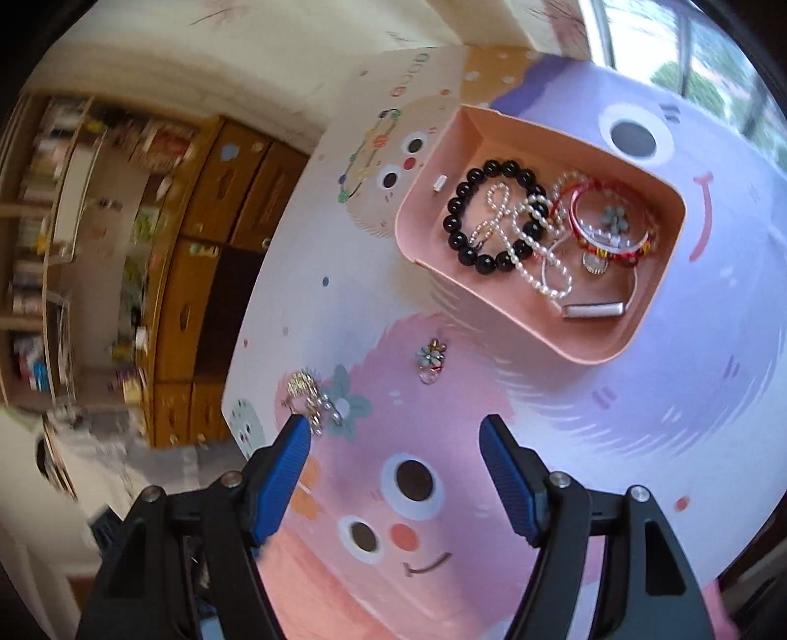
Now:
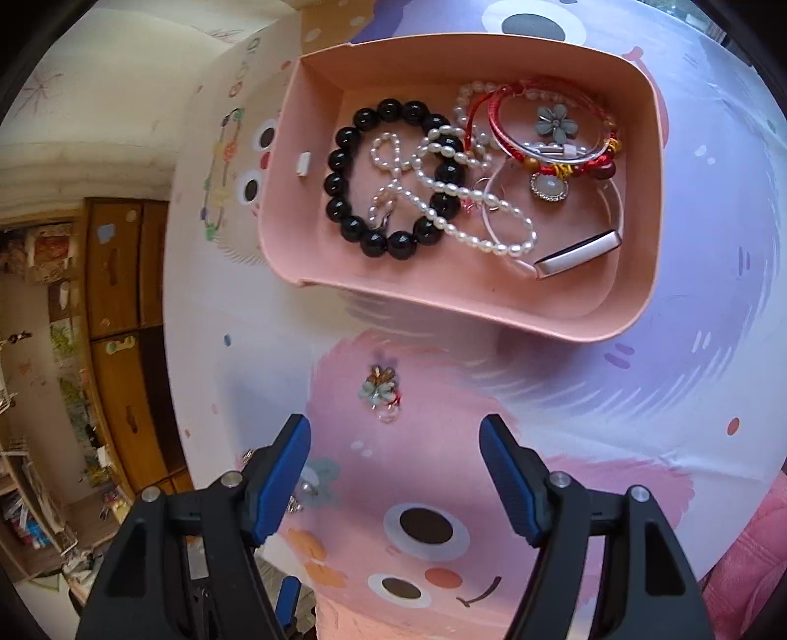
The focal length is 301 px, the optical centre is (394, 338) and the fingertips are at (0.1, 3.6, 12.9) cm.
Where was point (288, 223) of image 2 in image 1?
[416, 219]
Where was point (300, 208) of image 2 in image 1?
[426, 212]
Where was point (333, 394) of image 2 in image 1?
[393, 349]
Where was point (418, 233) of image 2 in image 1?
[499, 261]
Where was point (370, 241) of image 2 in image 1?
[465, 253]
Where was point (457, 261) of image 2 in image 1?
[516, 289]
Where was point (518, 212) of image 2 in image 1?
[565, 271]
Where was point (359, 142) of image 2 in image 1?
[482, 182]
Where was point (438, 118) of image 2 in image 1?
[539, 188]
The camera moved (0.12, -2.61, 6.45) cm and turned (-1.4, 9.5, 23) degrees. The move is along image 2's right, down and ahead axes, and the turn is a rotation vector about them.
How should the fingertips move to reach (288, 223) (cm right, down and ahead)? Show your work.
In image 1: (416, 219)
Lens distortion: too large to triangulate
Estimated depth ≈ 14.8 cm
Right of the camera ≈ -5.8 cm
Down from the camera ≈ -6.3 cm
Offset = (right, down, depth) − fingertips = (-5.8, -6.3, 14.8) − (0.1, 3.6, 12.9) = (-5.9, -9.9, 1.9) cm
If I closed now, would that point be between the fingertips? no
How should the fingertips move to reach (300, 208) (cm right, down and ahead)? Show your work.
In image 1: (426, 212)
Lens distortion: too large to triangulate
Estimated depth ≈ 15.3 cm
Right of the camera ≈ -5.3 cm
Down from the camera ≈ -7.4 cm
Offset = (right, down, depth) − fingertips = (-5.3, -7.4, 15.3) − (0.1, 3.6, 12.9) = (-5.4, -11.0, 2.4) cm
If I closed now, would that point be between the fingertips? no
